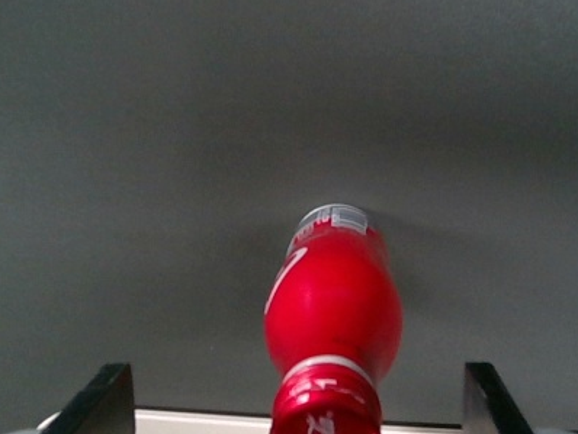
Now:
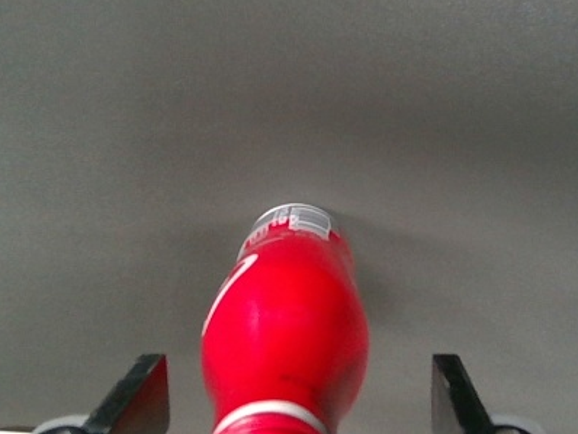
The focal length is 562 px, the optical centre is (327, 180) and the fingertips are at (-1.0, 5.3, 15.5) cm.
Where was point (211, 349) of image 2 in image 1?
[273, 322]
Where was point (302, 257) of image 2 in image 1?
[344, 249]
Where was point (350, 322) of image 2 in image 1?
[387, 303]
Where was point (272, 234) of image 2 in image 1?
[317, 231]
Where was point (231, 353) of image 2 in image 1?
[291, 324]
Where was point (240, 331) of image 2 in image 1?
[296, 308]
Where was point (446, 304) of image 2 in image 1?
[473, 291]
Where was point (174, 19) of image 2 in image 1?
[226, 45]
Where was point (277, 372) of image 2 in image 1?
[329, 336]
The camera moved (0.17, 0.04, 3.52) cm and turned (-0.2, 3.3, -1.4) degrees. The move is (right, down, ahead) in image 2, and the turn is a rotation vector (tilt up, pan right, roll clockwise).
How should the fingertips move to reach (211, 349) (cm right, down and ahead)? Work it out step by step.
In image 1: (273, 322)
Lens distortion: small
With the camera's turn undone = (273, 322) rotated by (0.2, -3.3, 1.4) degrees = (237, 319)
Disparity in y = 319 - 349 = -30 px
Pixels from centre = 319 - 180 = 139 px
Depth = (focal length * move down - pixels from centre * move ahead) / disparity = (562 * 0.04 - 139 * 3.52) / (-30) = (22.48 - 489.28) / (-30) = -466.8 / (-30) = 15.6 cm
Right of the camera = (x - centre x) * depth / focal length = (211 - 327) * 15.6 / 562 = -3.2 cm
Down from the camera = (y - centre y) * depth / focal length = (349 - 180) * 15.6 / 562 = 4.7 cm
Offset = (right, down, depth) - fingertips = (-3.2, 4.7, 15.6) - (-1.0, 5.3, 15.5) = (-2.2, -0.6, 0.1) cm
Would closing now pinch that exact spot? maybe
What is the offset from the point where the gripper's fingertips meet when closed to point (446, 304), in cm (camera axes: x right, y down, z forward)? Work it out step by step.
In image 1: (473, 291)
Lens distortion: small
With the camera's turn undone = (473, 291) rotated by (0.2, -3.3, 1.4) degrees = (436, 291)
Disparity in y = 291 - 304 = -13 px
Pixels from centre = 291 - 180 = 111 px
Depth = (focal length * move down - pixels from centre * move ahead) / disparity = (562 * 0.04 - 111 * 3.52) / (-13) = (22.48 - 390.72) / (-13) = -368.24 / (-13) = 28.3 cm
Right of the camera = (x - centre x) * depth / focal length = (446 - 327) * 28.3 / 562 = 6.0 cm
Down from the camera = (y - centre y) * depth / focal length = (304 - 180) * 28.3 / 562 = 6.2 cm
Offset = (right, down, depth) - fingertips = (6.0, 6.2, 28.3) - (-1.0, 5.3, 15.5) = (7.0, 0.9, 12.8) cm
Would closing now pinch that exact spot? no
